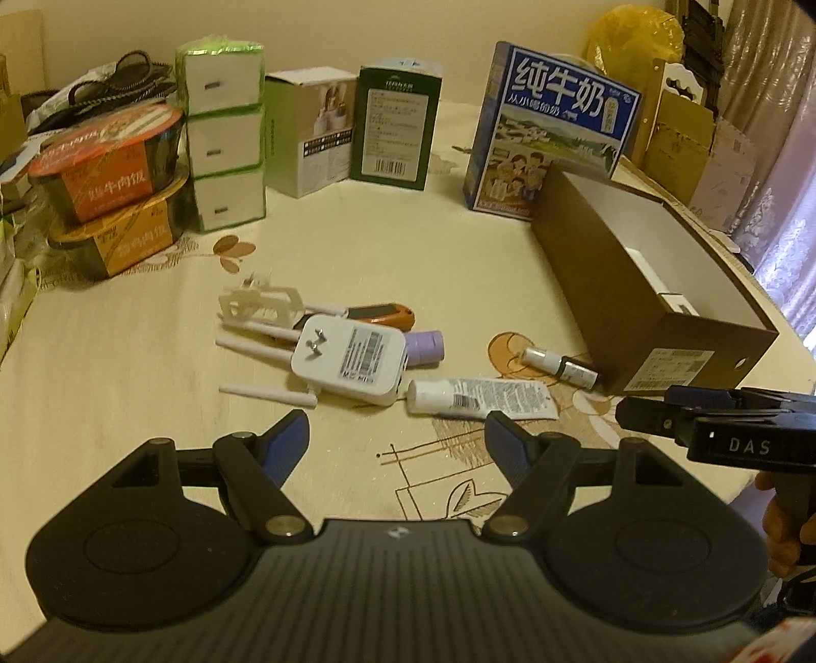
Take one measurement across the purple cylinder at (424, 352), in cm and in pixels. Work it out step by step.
Actual span ~ 3.0 cm
Edge pixels: (423, 331), (426, 365)
Span in pixels = sqrt((426 - 423)**2 + (365 - 331)**2) = 34 px
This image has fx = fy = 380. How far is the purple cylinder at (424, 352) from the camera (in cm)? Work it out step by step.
Distance = focal length * actual span / span in pixels = 380 * 3.0 / 34 = 33.5 cm
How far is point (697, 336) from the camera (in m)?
0.286
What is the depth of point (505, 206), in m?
0.583
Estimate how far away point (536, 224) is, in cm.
56.6
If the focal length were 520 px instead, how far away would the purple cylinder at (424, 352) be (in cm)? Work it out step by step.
Distance = focal length * actual span / span in pixels = 520 * 3.0 / 34 = 45.9 cm
